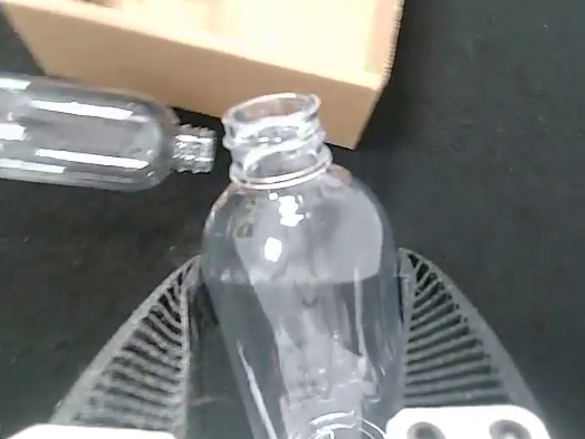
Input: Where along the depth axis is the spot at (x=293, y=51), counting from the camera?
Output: Approximately 10.5 inches
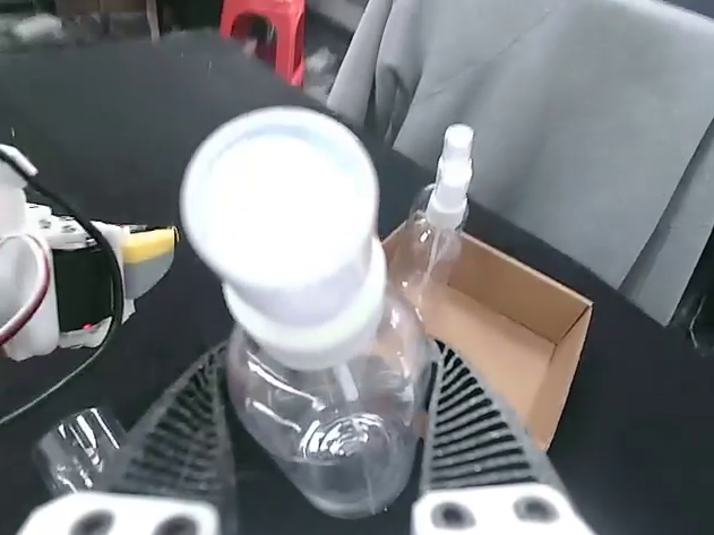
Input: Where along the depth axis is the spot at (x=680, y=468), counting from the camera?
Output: Approximately 13.6 inches
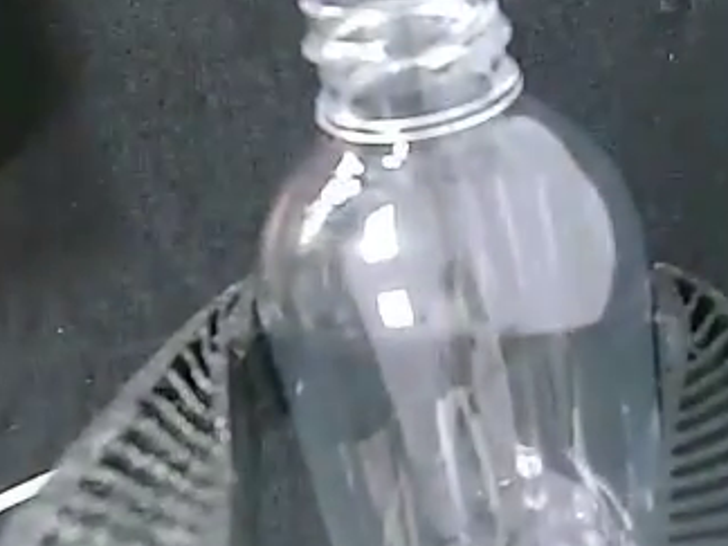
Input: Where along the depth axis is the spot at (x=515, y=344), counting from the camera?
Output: Approximately 4.4 inches
